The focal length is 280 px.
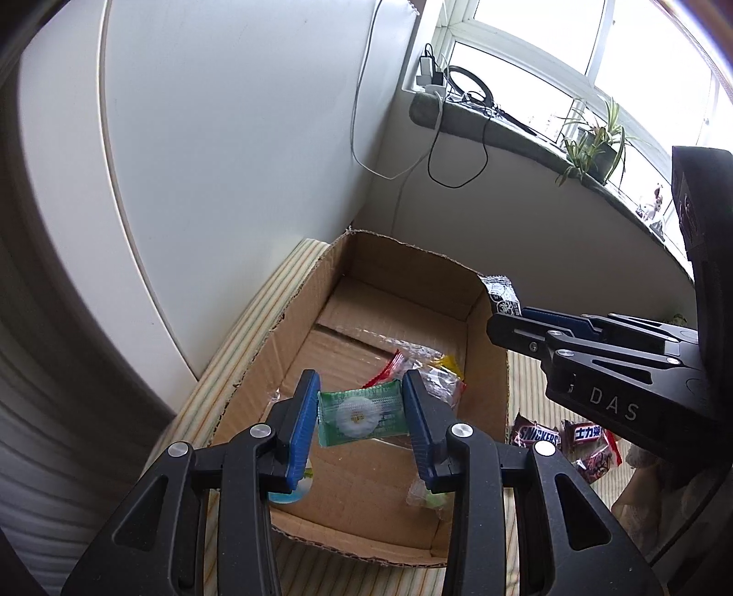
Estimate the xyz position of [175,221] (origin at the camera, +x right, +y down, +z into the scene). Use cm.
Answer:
(-10.8, -4.9, 13.3)

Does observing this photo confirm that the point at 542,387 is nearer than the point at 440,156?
Yes

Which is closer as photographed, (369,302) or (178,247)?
(178,247)

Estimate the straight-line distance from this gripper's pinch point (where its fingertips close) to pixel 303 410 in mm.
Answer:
45

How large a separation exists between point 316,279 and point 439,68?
27.23 inches

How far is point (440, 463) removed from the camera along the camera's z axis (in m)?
0.067

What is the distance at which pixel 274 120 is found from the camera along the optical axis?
0.600 feet

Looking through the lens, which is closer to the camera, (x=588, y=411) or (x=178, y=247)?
(x=588, y=411)

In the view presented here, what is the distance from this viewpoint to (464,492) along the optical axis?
0.052 metres

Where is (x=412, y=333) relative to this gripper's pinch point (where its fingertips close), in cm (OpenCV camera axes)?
(5.2, -0.6, 14.6)

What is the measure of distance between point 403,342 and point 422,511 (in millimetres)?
155

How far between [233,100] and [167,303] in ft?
0.446

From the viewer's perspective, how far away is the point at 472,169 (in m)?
0.558

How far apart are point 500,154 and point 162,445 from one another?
2.417 ft

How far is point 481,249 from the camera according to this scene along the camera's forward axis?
679 mm

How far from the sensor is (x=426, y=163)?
0.583 metres

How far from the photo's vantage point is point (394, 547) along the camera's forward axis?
140mm

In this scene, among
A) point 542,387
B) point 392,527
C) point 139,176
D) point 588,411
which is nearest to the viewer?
point 588,411

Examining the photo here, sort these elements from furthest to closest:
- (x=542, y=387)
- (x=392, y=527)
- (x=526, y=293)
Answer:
(x=526, y=293)
(x=542, y=387)
(x=392, y=527)

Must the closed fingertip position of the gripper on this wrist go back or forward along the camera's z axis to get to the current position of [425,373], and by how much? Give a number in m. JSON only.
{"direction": "forward", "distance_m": 0.082}

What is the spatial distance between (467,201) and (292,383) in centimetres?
59.0

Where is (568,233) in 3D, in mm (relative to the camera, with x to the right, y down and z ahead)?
(529, -183, 560)

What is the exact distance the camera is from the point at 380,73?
350 millimetres

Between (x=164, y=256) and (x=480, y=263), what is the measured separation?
0.727 metres

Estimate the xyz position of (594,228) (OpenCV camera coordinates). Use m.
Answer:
(0.600, -0.196, 0.520)

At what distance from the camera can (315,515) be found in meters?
0.151

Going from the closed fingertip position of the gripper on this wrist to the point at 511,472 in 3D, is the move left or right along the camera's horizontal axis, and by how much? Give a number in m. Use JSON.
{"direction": "right", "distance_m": 0.042}
